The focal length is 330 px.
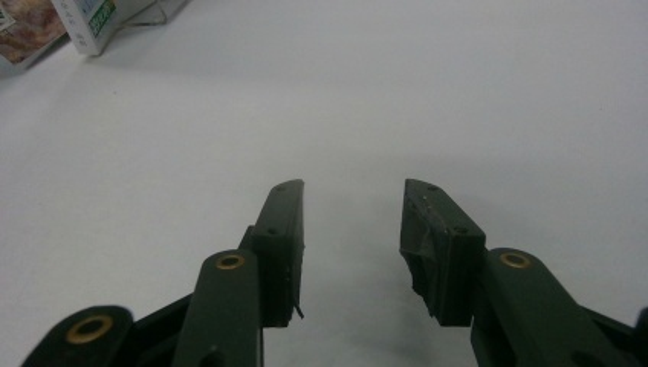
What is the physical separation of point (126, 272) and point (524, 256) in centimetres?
15.0

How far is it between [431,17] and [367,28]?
0.042 meters

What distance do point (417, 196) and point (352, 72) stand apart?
0.130 m

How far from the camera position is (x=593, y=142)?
138 millimetres

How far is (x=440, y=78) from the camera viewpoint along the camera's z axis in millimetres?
181

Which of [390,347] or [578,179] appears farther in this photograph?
[578,179]

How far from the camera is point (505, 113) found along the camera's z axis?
0.157 metres

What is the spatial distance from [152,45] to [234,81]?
115 mm

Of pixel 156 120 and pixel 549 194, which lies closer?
pixel 549 194

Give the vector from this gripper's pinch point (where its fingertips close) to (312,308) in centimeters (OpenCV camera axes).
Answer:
(-1.3, 3.6, 0.7)

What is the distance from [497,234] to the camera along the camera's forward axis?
12.2 centimetres

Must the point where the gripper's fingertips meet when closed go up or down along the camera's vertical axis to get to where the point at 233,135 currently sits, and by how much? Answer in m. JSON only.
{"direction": "up", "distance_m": 0.036}

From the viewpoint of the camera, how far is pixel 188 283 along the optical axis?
13.4 centimetres

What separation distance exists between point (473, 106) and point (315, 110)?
81mm

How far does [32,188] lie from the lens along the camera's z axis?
192 millimetres

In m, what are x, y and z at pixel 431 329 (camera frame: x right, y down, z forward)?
(0.036, 0.047, 0.107)

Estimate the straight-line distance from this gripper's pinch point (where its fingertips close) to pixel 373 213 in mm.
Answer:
29

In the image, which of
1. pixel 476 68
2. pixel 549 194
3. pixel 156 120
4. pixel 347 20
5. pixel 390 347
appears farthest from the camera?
pixel 347 20

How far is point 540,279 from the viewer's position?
2.48 inches

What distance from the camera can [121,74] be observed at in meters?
0.256

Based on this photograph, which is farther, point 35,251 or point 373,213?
point 35,251

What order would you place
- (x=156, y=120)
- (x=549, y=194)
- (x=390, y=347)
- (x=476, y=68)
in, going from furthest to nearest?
1. (x=156, y=120)
2. (x=476, y=68)
3. (x=549, y=194)
4. (x=390, y=347)

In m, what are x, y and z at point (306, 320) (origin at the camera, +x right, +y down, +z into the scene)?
(-0.006, 0.048, 0.117)

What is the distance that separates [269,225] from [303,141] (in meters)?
0.099

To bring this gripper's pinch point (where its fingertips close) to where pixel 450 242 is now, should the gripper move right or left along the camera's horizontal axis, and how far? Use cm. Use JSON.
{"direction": "right", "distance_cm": 1.8}

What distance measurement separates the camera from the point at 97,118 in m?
0.224

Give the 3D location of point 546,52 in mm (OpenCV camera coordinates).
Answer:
(120, -71, 177)
